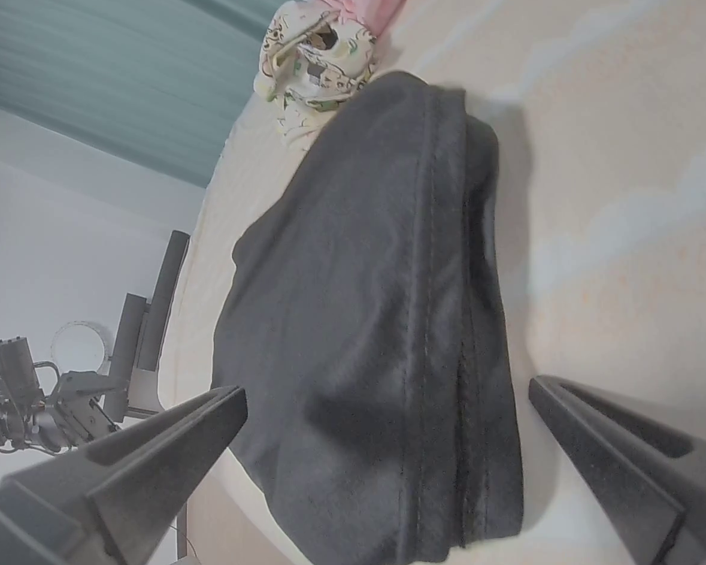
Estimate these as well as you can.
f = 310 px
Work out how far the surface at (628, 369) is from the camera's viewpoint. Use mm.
59
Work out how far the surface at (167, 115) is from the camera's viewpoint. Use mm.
1875
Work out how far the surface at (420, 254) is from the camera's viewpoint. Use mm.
89
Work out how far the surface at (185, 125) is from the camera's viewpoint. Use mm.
1978
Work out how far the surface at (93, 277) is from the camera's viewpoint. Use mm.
2269
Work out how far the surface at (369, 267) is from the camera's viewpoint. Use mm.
102
